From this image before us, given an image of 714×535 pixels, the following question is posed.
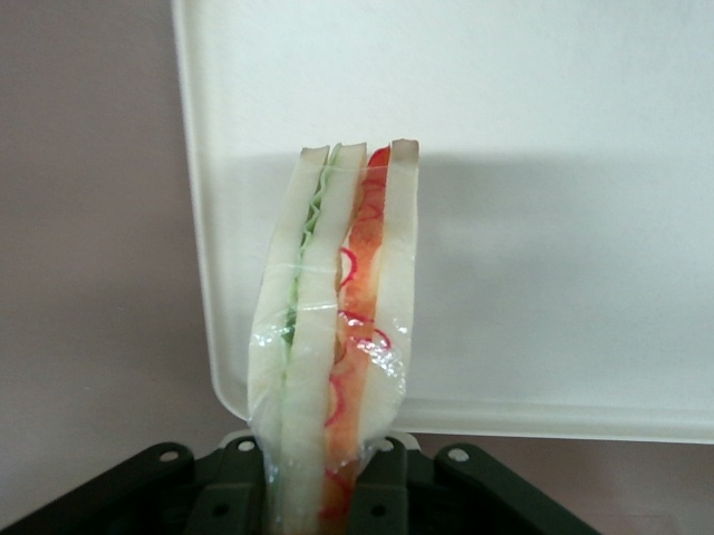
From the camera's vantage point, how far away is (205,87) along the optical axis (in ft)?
0.69

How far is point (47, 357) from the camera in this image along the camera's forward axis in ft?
0.91

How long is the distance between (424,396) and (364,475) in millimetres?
184

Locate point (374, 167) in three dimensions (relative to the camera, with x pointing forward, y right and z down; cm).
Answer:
(13.8, 0.5, -3.4)

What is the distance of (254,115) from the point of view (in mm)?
217

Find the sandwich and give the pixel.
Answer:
(335, 336)

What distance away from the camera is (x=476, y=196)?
0.761ft

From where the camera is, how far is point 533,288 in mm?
252

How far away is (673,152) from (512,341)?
13.2 centimetres

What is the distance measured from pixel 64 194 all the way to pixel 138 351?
0.10 metres

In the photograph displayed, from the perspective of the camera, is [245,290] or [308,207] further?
[245,290]

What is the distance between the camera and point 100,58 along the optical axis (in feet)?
0.68

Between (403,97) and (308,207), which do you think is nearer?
(308,207)

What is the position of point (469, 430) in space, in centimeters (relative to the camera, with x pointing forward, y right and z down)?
(28.9, 7.3, 10.5)

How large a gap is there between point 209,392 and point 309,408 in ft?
0.68

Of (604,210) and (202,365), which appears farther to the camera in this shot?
(202,365)

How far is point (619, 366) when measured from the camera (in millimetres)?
273

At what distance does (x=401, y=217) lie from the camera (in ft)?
0.41
